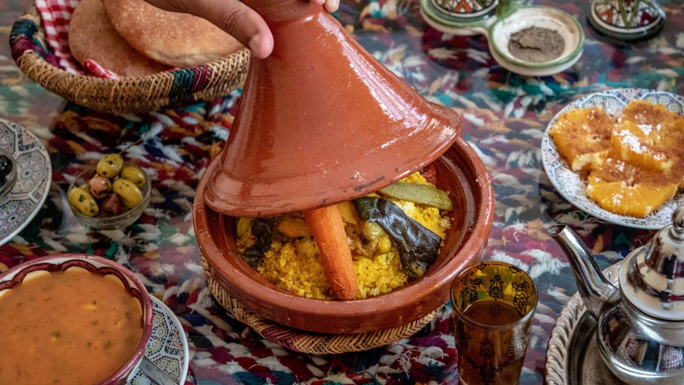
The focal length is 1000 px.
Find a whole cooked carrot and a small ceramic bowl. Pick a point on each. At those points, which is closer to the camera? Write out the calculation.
Whole cooked carrot: at (333, 251), depth: about 86.6 cm
Small ceramic bowl: at (542, 22), depth: about 123.6 cm
Depths: 86.6 < 123.6
Closer to the camera: whole cooked carrot
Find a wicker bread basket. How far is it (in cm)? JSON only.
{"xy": [122, 87], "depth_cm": 104.5}
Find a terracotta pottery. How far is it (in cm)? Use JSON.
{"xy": [373, 307], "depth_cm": 83.6}
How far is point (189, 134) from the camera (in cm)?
115.9
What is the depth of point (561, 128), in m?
1.072
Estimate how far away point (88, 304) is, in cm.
84.6
